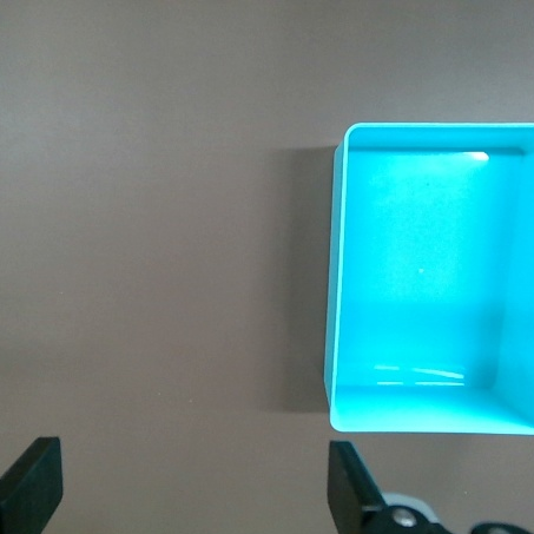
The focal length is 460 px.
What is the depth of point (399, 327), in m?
0.57
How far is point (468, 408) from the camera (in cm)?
53.4
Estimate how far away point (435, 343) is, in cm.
57.5
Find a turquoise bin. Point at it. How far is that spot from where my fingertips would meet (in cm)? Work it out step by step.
Where the fingertips would meet: pixel (199, 450), depth ≈ 16.4 cm
Turquoise bin: pixel (457, 218), depth ≈ 54.4 cm
Forward = object depth − fingertip depth = 54.4 − 16.4 = 38.0 cm
Right of the fingertips ≈ 28.5 cm
Down from the fingertips ≈ -13.9 cm
Total distance = √(forward² + right² + down²) = √(38.0² + 28.5² + (-13.9)²) = 49.5 cm
